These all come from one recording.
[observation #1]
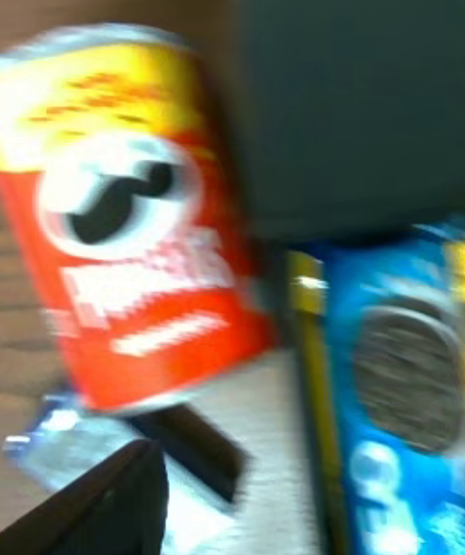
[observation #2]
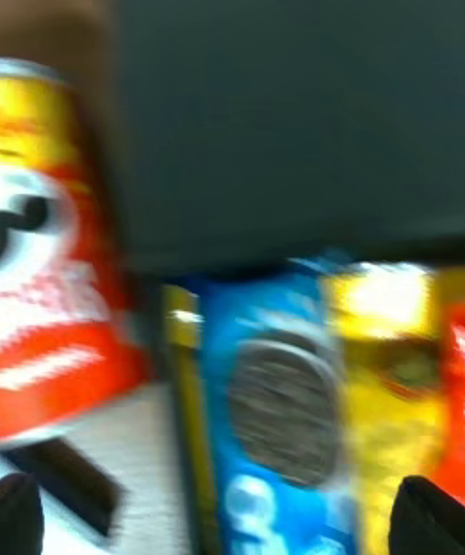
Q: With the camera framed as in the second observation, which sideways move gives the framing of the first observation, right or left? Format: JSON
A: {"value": "left"}
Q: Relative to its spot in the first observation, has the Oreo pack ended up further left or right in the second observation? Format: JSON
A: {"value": "left"}
